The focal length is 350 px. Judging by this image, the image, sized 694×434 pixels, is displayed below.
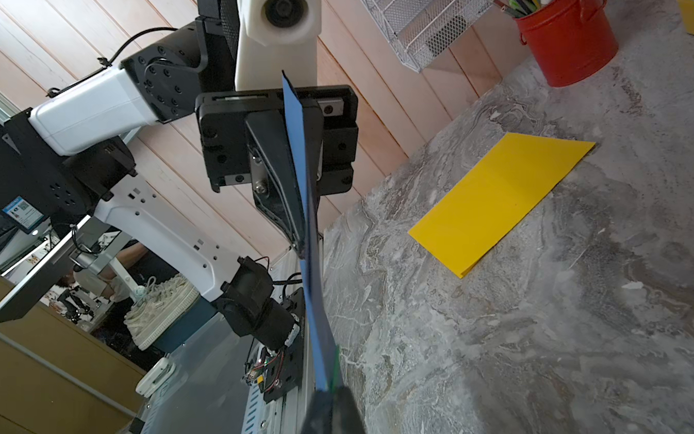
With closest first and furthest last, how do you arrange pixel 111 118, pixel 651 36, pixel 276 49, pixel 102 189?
pixel 276 49 → pixel 111 118 → pixel 102 189 → pixel 651 36

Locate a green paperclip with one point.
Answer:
(337, 361)

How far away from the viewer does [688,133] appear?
33.2 cm

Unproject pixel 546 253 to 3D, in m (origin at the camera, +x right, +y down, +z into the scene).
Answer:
(0.199, 0.034, 0.354)

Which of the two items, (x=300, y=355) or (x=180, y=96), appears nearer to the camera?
(x=180, y=96)

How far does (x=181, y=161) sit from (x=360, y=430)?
0.804 m

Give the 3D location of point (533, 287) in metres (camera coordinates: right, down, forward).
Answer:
(0.179, 0.062, 0.339)

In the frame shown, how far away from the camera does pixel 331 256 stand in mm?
687

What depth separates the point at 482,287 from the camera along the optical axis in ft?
1.249

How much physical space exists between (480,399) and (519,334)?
0.212 feet

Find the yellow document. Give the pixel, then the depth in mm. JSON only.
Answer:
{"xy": [502, 196], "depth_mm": 451}

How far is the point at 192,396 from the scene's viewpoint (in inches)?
27.73

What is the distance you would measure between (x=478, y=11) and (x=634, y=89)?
0.256m

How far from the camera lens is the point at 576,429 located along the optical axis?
0.247 m

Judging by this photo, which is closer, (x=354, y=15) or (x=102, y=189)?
(x=102, y=189)

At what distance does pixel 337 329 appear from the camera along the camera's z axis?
51.4 centimetres

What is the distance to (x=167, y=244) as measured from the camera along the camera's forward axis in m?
0.451

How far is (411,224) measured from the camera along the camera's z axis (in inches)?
22.01

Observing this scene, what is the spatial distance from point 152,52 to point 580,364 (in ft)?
1.335
